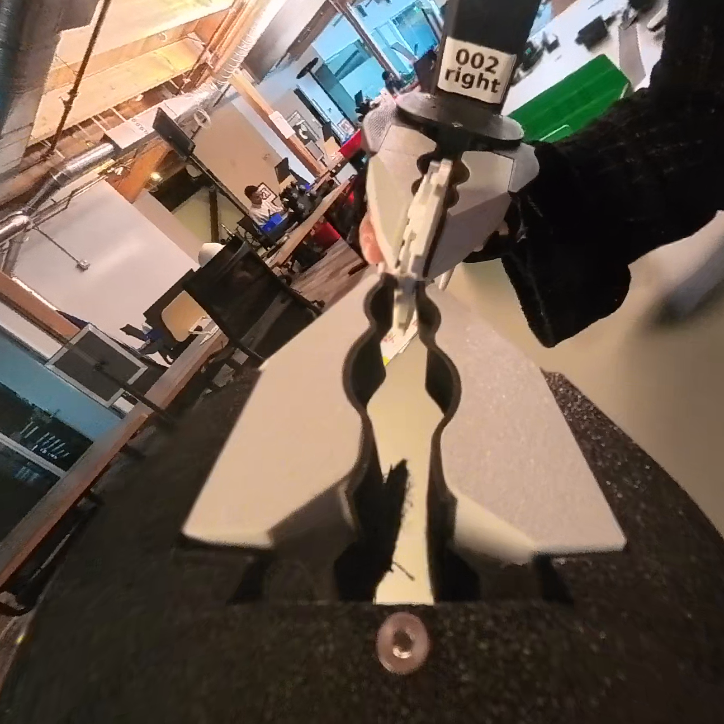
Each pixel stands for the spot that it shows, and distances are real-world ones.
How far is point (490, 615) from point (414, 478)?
390mm

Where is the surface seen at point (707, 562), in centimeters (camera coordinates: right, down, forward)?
(4.8, 2.7, 6.0)

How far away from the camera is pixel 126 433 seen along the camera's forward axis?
2.25 metres

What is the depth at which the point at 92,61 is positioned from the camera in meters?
4.96

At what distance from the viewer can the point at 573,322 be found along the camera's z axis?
32.0 centimetres

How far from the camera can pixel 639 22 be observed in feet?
3.71

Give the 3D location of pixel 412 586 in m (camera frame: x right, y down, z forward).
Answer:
(0.042, 0.169, 0.352)

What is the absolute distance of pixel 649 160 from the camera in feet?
0.97

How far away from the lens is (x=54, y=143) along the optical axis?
502.8 cm

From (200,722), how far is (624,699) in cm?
4.2

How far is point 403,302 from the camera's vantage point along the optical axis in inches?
5.65

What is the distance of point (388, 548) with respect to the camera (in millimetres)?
392

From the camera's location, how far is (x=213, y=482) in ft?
0.25

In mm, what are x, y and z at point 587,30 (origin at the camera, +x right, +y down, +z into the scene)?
(741, -1077, 1328)
